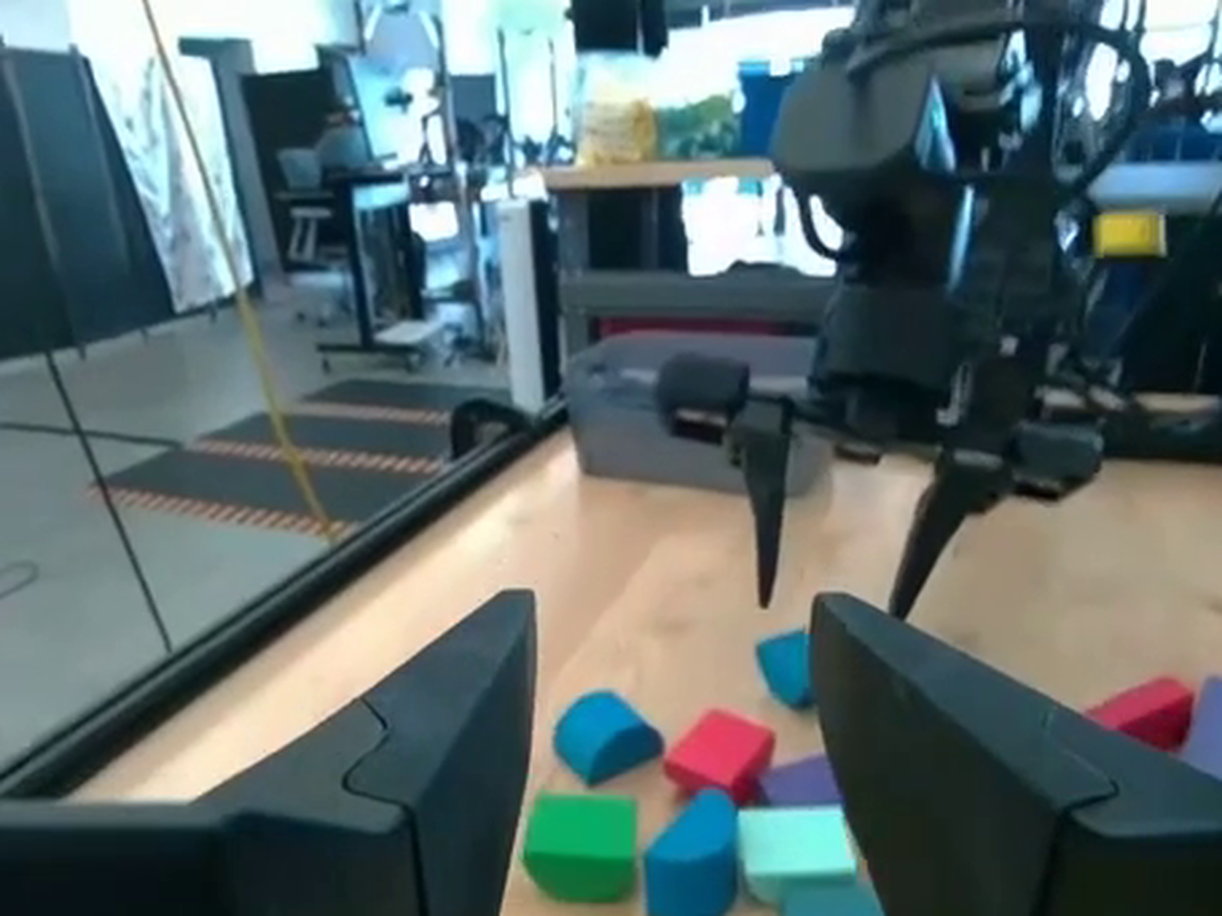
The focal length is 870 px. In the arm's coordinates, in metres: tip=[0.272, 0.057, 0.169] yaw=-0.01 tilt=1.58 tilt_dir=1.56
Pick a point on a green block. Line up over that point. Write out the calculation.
Green block: at (578, 844)
Where the gripper would land: below the image
Offset right in the image ≈ -0.025 m
Offset up in the image ≈ 0.142 m
Image right, in the arm's axes = (cos(yaw), sin(yaw)) = (cos(-0.01), sin(-0.01)) = (1.000, -0.010)
Image up, in the arm's axes = (-sin(yaw), cos(yaw)) = (0.010, 1.000)
Move = offset right * image right + offset up * image up = -0.025 * (1.000, -0.010) + 0.142 * (0.010, 1.000) = (-0.024, 0.142) m
Target = tip + move = (0.272, 0.057) + (-0.024, 0.142) = (0.248, 0.199) m
Length of the move = sqrt((-0.024)^2 + 0.142^2) = 0.144 m
Lined up before the move (within 0.02 m)? 0.144 >= 0.02, so no
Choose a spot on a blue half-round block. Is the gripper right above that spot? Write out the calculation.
Blue half-round block: at (602, 737)
Where the gripper would land: below the image
Offset right in the image ≈ -0.017 m
Offset up in the image ≈ 0.201 m
Image right, in the arm's axes = (cos(yaw), sin(yaw)) = (cos(-0.01), sin(-0.01)) = (1.000, -0.010)
Image up, in the arm's axes = (-sin(yaw), cos(yaw)) = (0.010, 1.000)
Move = offset right * image right + offset up * image up = -0.017 * (1.000, -0.010) + 0.201 * (0.010, 1.000) = (-0.015, 0.201) m
Target = tip + move = (0.272, 0.057) + (-0.015, 0.201) = (0.257, 0.258) m
Length of the move = sqrt((-0.015)^2 + 0.201^2) = 0.202 m
Lined up (within 0.02 m)? 0.202 >= 0.02, so no
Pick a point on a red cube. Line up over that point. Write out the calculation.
Red cube: at (723, 753)
Where the gripper would land: below the image
Offset right in the image ≈ 0.029 m
Offset up in the image ≈ 0.184 m
Image right, in the arm's axes = (cos(yaw), sin(yaw)) = (cos(-0.01), sin(-0.01)) = (1.000, -0.010)
Image up, in the arm's axes = (-sin(yaw), cos(yaw)) = (0.010, 1.000)
Move = offset right * image right + offset up * image up = 0.029 * (1.000, -0.010) + 0.184 * (0.010, 1.000) = (0.031, 0.184) m
Target = tip + move = (0.272, 0.057) + (0.031, 0.184) = (0.303, 0.241) m
Length of the move = sqrt(0.031^2 + 0.184^2) = 0.187 m
Lined up before the move (within 0.02 m)? 0.187 >= 0.02, so no
